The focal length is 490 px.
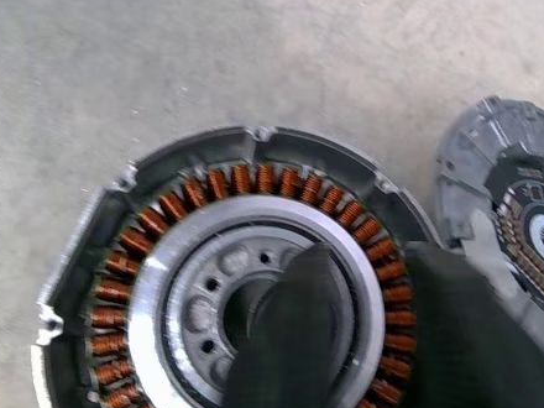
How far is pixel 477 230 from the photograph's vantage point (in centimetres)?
10.7

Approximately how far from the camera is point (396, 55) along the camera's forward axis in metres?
0.148

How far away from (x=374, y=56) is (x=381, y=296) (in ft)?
0.258

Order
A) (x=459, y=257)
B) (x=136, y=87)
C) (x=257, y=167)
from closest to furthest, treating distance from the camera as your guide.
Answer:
(x=459, y=257)
(x=257, y=167)
(x=136, y=87)

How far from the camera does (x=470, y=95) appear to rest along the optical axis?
0.148m

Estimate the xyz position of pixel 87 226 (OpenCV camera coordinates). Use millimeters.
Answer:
(-35, 4, 97)

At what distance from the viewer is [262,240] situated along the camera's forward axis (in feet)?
0.346

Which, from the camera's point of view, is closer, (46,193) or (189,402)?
(189,402)

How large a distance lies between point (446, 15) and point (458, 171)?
0.071 metres

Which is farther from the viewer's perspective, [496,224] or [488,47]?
[488,47]

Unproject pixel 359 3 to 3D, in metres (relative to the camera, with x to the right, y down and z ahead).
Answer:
(0.028, -0.063, 0.152)

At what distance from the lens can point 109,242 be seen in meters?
0.103

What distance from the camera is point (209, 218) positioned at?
104 millimetres

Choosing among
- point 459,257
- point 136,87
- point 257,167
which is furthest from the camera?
point 136,87

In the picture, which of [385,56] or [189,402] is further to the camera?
[385,56]

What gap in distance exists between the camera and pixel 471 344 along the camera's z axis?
6.4cm

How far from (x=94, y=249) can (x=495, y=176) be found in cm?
9.7

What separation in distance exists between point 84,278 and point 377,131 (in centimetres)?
8.6

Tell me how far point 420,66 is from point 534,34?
0.048 metres

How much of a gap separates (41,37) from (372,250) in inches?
4.04

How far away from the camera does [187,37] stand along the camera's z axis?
0.140 metres

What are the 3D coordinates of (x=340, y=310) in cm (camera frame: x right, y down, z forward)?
(1.4, 2.2, 10.0)

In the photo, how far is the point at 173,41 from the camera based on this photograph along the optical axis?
139 millimetres
